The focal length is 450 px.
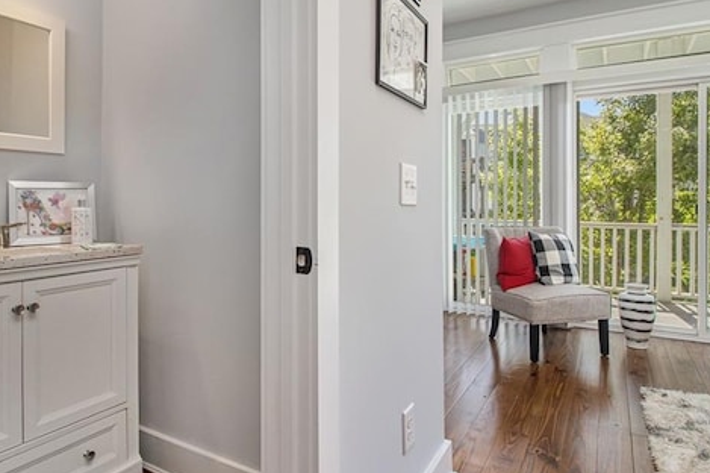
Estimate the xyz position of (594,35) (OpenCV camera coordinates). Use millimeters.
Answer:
(1969, -1663, 3771)

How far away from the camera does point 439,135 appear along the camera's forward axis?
1762 millimetres

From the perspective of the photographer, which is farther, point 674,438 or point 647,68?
point 647,68

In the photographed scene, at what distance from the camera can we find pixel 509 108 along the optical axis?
4.14 meters

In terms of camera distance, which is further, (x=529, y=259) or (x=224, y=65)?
(x=529, y=259)

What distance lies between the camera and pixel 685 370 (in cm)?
299

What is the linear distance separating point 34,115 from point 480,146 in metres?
3.58

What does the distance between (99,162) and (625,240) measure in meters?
4.23

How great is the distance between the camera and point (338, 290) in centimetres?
104

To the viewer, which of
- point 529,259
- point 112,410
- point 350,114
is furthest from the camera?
point 529,259

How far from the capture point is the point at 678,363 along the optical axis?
10.3 ft

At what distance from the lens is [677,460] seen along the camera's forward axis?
6.28ft

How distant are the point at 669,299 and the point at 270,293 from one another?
4237 millimetres

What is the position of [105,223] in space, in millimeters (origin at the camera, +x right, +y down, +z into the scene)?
(-1073, -57, 1872)

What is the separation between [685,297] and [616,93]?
1830 mm

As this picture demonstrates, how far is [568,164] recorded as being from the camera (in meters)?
3.94

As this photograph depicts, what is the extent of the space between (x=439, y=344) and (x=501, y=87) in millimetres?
3150

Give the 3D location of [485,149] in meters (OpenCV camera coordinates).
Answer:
(1.21, -0.82, 4.26)

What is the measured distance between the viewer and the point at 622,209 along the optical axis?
4075mm

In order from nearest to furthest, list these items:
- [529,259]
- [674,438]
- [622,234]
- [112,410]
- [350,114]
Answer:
[350,114] → [112,410] → [674,438] → [529,259] → [622,234]

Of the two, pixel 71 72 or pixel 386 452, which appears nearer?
pixel 386 452

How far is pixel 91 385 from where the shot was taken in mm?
1471

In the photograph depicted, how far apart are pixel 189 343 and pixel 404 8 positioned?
1375 mm
